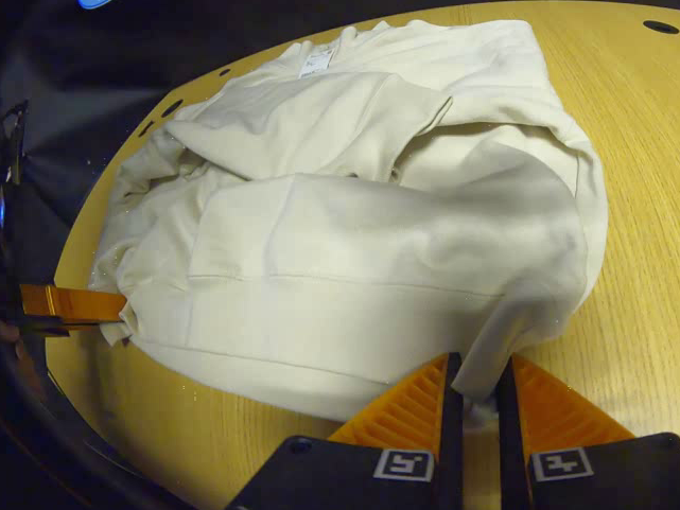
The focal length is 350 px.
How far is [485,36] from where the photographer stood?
0.26 m

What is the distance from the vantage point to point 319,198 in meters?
0.17

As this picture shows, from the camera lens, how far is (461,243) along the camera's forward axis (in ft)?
0.46

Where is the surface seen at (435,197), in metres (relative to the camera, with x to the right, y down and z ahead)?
(0.045, -0.031, 0.154)

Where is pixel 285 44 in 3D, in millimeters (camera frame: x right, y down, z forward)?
(-138, -411, 505)

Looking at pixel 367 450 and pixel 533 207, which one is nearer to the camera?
pixel 367 450

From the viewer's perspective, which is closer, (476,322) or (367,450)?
(367,450)

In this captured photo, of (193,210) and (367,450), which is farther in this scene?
(193,210)

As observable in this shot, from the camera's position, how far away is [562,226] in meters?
0.12

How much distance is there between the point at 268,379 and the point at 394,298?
0.08 m

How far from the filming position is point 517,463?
0.210 feet

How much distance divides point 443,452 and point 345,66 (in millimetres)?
388

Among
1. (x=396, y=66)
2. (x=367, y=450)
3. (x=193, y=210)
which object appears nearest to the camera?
(x=367, y=450)

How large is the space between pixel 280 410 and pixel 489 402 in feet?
0.34

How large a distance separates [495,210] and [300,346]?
0.11 metres

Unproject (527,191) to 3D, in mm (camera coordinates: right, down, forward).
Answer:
(84, -32, 134)

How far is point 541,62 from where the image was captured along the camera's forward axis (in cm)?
19.7

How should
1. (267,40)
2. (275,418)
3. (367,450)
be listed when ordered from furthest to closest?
(267,40), (275,418), (367,450)

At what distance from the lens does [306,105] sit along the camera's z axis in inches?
9.66

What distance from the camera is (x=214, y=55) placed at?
1.778ft

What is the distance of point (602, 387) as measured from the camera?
0.328 ft

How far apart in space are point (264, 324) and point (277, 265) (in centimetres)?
3.4

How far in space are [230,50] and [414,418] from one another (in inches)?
27.59
